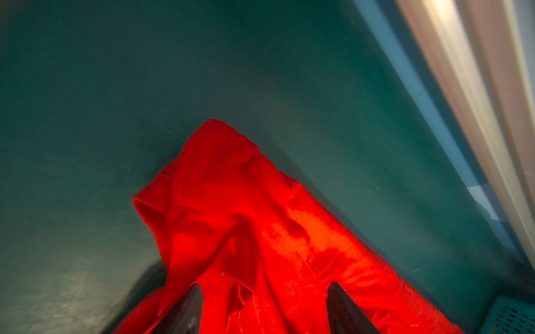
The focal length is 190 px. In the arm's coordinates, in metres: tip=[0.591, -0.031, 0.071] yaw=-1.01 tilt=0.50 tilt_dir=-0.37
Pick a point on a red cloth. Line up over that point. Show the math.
Red cloth: at (249, 239)
Where the gripper would land: (242, 243)
Gap right in the picture ≈ 0.006 m
Gap up in the picture ≈ 0.001 m
Picture right, in the arm's axes = (cos(yaw), sin(yaw)) = (cos(-1.01), sin(-1.01)) = (0.532, -0.847)
Picture up, in the arm's axes = (-sin(yaw), cos(yaw)) = (0.847, 0.532)
Move = gap right × picture right + gap up × picture up = 0.006 × (0.532, -0.847) + 0.001 × (0.847, 0.532) = (0.004, -0.005) m
Target = tip + move = (0.591, -0.031) + (0.004, -0.005) = (0.595, -0.036) m
Distance to move = √(0.004² + (-0.005)²) = 0.006 m
Lined up before the move (within 0.02 m)? 0.006 < 0.02, so yes
